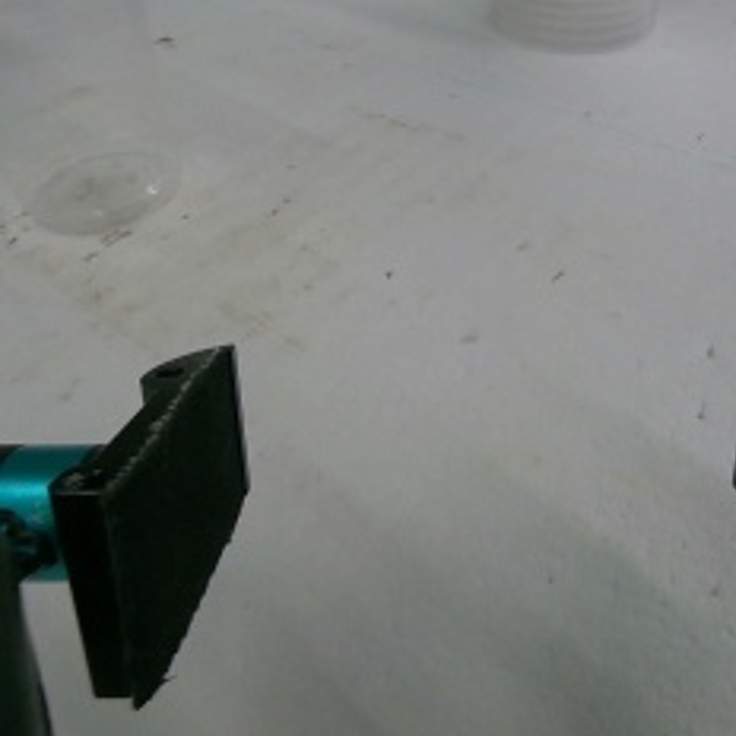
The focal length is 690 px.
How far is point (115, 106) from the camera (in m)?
0.187
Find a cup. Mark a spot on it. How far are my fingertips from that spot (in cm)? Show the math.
Where the fingertips would meet: pixel (472, 394), depth ≈ 11.2 cm
Cup: pixel (566, 14), depth ≈ 26.3 cm
Forward = object depth - fingertip depth = 26.3 - 11.2 = 15.1 cm
Right of the fingertips ≈ 4.8 cm
Down from the fingertips ≈ -13.7 cm
Total distance = sqrt(forward^2 + right^2 + down^2) = sqrt(15.1^2 + 4.8^2 + (-13.7)^2) = 20.9 cm
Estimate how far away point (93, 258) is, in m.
0.194
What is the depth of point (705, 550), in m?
0.126
